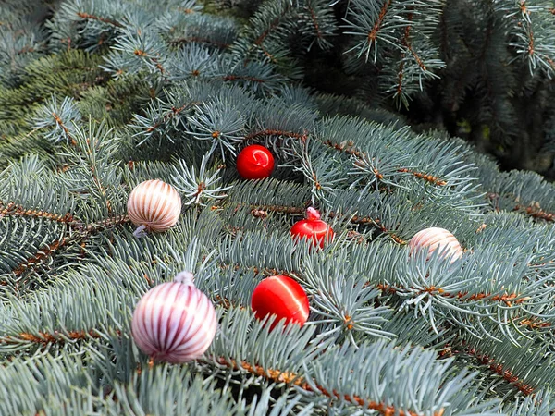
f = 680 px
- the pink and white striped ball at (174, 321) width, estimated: 1.5 inches
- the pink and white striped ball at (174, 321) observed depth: 12.4 inches
